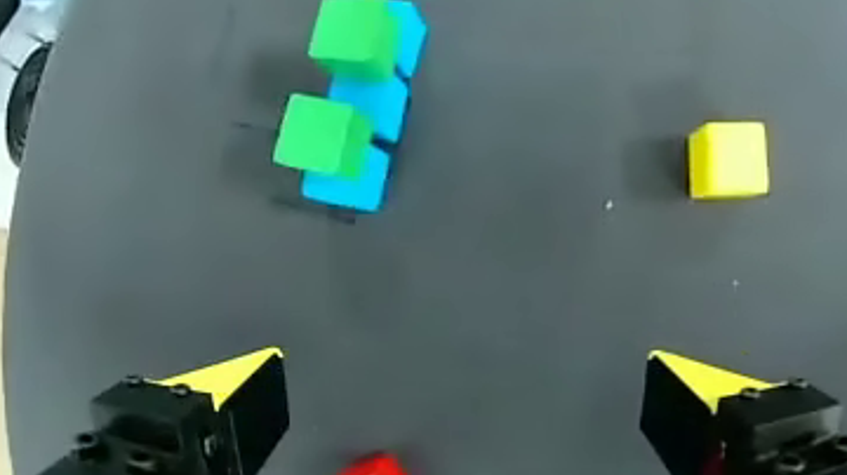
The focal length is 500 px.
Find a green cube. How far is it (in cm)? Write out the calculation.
Position in the image: (323, 132)
Edge pixels: (316, 171), (332, 103)
Apparent size = sqrt((332 - 316)^2 + (171 - 103)^2) = 70 px
Real size: about 2.9 cm
Depth = focal length * real size / apparent size = 500 * 2.9 / 70 = 20.7 cm
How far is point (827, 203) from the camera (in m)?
0.21
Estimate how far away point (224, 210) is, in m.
0.26
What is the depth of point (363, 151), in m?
0.21
